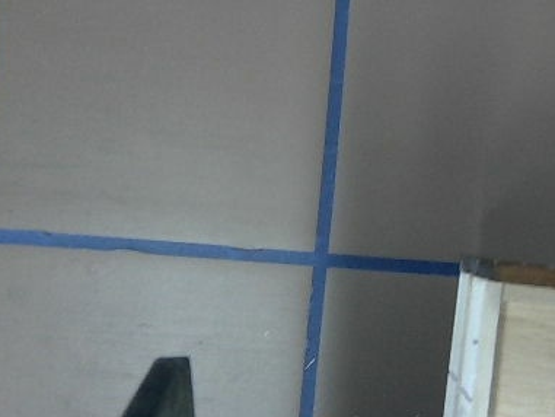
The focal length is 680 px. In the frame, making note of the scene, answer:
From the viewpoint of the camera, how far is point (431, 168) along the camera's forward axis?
0.463 metres

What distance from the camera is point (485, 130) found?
457 mm

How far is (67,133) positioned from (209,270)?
0.439 feet

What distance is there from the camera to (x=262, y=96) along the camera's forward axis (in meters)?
0.467

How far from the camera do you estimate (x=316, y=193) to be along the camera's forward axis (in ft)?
1.545

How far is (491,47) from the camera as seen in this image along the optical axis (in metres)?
0.451

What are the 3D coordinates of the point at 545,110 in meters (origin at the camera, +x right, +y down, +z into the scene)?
(0.184, -0.068, 0.453)

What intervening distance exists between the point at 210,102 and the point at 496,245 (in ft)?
0.724

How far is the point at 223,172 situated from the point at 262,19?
0.352ft

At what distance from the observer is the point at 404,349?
47.7 centimetres

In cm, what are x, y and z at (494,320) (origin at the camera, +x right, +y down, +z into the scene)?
(9.9, 5.1, 30.6)

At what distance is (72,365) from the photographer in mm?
496

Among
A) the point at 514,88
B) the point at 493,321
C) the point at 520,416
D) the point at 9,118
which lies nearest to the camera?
the point at 493,321

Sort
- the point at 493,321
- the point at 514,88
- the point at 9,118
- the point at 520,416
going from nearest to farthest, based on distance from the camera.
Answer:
1. the point at 493,321
2. the point at 520,416
3. the point at 514,88
4. the point at 9,118

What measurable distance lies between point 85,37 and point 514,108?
0.296m

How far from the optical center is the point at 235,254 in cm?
48.0

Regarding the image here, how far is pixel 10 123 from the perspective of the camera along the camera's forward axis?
1.584 ft

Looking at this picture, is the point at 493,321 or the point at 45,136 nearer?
the point at 493,321

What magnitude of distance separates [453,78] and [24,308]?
1.106 ft

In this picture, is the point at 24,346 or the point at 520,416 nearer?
the point at 520,416

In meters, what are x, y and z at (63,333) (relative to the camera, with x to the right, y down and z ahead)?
(-0.148, 0.087, 0.494)

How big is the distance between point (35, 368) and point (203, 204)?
0.541ft
